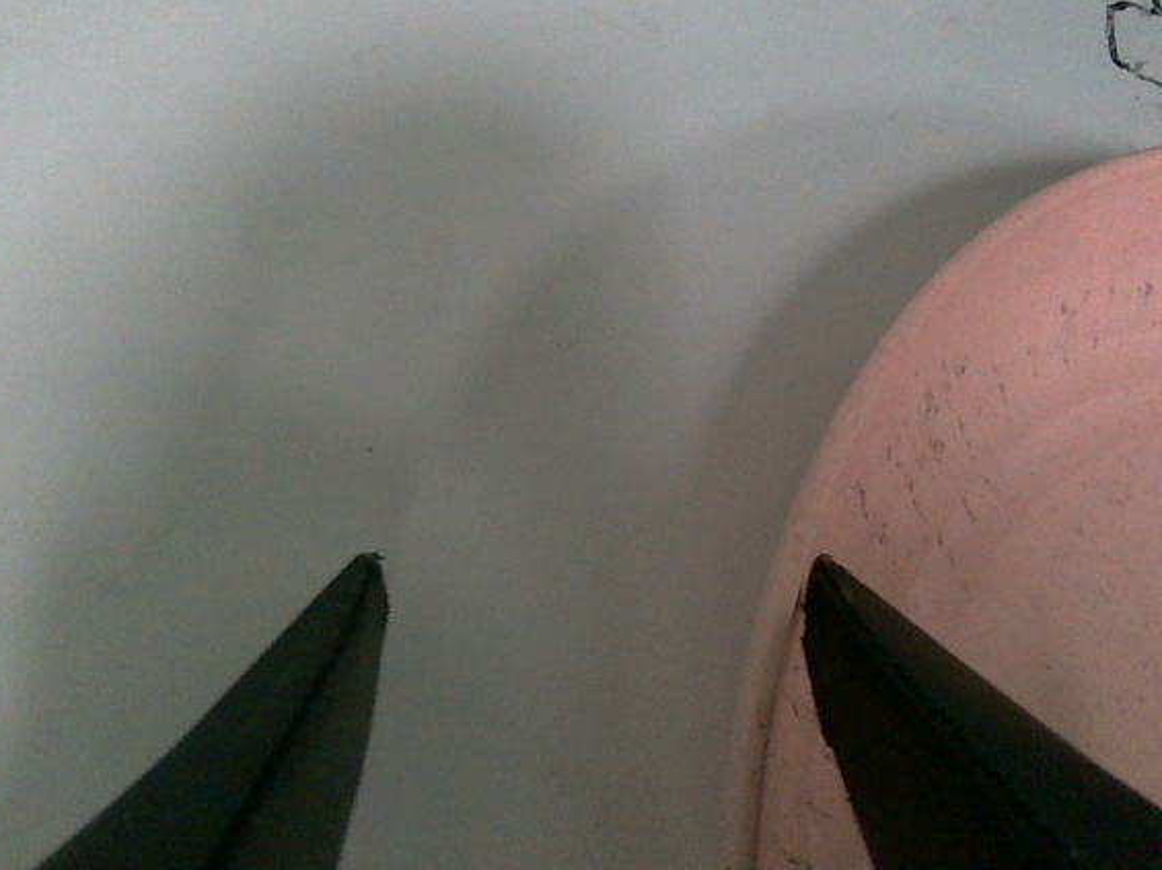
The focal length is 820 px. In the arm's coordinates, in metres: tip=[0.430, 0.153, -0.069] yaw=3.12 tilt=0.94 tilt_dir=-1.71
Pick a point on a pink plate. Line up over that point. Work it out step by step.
Pink plate: pixel (986, 478)
Spot straight below the gripper: (546, 582)
Offset right in the picture ≈ 0.071 m
Offset up in the picture ≈ 0.019 m
Picture right, in the arm's axes = (cos(yaw), sin(yaw)) = (cos(3.12), sin(3.12)) = (-1.000, 0.022)
Picture up, in the arm's axes = (-sin(yaw), cos(yaw)) = (-0.022, -1.000)
Move = offset right · picture right + offset up · picture up = 0.071 · (-1.000, 0.022) + 0.019 · (-0.022, -1.000) = (-0.071, -0.017) m
New position = tip + move = (0.430, 0.153) + (-0.071, -0.017) = (0.359, 0.136) m
Distance to move = √((-0.071)² + (-0.017)²) = 0.073 m
Lined up before the move (within 0.02 m)? 0.073 ≥ 0.02, so no
